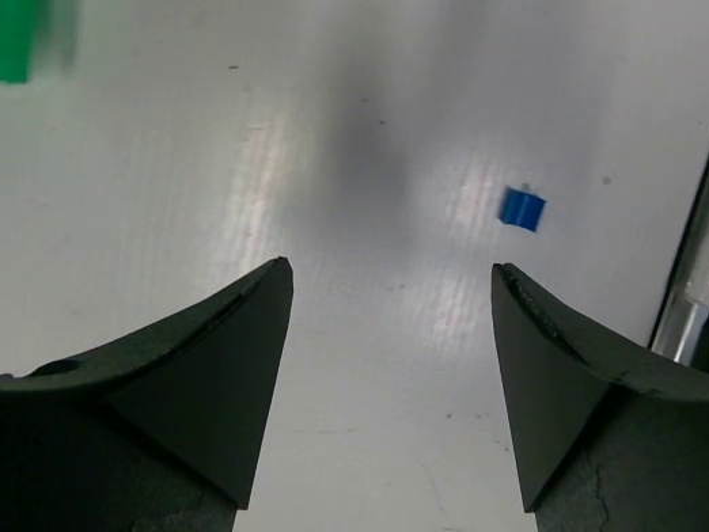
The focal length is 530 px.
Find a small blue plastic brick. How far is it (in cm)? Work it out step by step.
Pixel: (523, 206)
Endpoints: (503, 203), (541, 214)
Size in pixels = sqrt((541 - 503)^2 + (214 - 203)^2) = 40 px
Real size ≈ 1.8 cm
Depth = focal length * real size / size in pixels = 530 * 1.8 / 40 = 23.9 cm
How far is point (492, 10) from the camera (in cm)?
23.1
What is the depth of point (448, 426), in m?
0.269
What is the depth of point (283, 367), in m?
0.255
